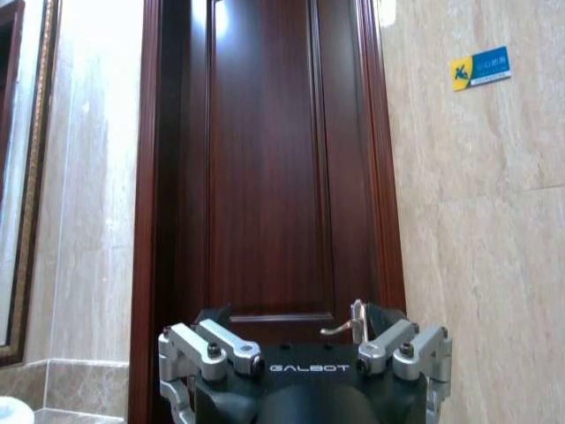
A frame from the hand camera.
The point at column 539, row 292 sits 0.598 m from the camera.
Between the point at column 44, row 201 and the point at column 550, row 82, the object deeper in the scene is the point at column 44, row 201.
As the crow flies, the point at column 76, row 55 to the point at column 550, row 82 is 1.612 m.
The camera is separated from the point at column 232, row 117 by 1.030 m.
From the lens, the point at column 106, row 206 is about 1.066 m away.
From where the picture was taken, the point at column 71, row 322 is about 1.020 m away.
